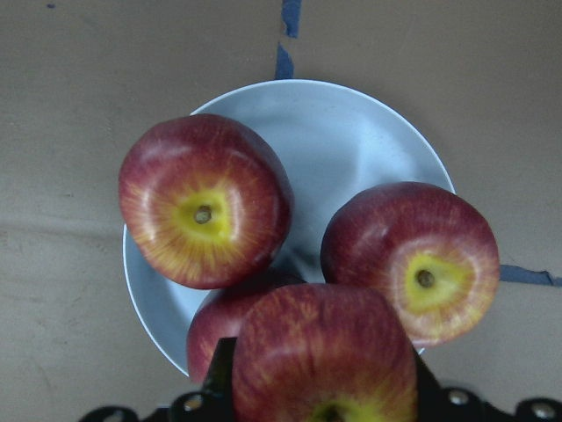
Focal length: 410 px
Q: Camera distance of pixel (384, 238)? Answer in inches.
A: 6.7 in.
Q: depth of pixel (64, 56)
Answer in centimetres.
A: 21.7 cm.
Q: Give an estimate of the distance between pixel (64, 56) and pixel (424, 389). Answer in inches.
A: 9.1 in.
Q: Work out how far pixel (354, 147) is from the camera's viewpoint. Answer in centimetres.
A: 22.5 cm.
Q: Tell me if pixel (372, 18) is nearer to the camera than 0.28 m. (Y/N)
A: Y.
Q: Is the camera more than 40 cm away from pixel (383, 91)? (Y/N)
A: N.
